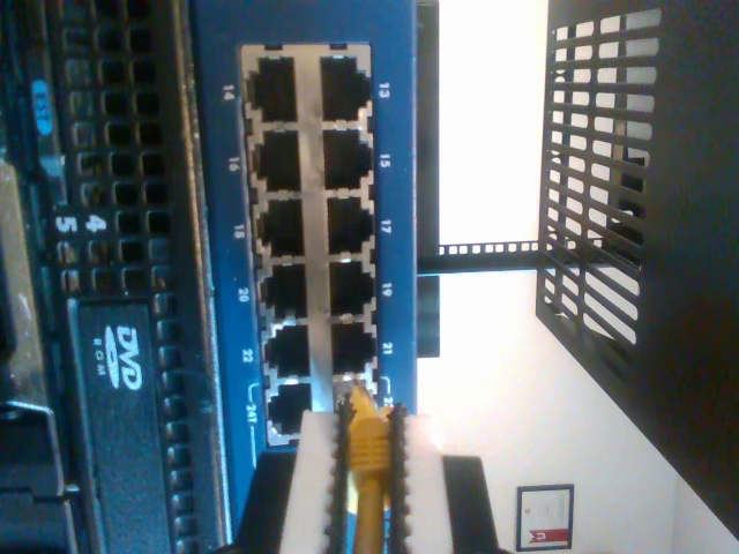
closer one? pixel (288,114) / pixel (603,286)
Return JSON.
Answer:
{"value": "pixel (288,114)"}
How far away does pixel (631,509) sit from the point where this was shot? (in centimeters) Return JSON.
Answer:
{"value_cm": 321.4}
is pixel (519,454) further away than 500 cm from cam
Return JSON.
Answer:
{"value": false}
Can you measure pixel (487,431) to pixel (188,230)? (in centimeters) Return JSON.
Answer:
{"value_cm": 303.0}
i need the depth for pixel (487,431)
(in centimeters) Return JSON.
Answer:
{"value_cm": 304.2}
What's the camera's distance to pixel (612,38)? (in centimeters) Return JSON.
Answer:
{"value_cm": 41.7}
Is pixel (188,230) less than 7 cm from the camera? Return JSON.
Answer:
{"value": false}
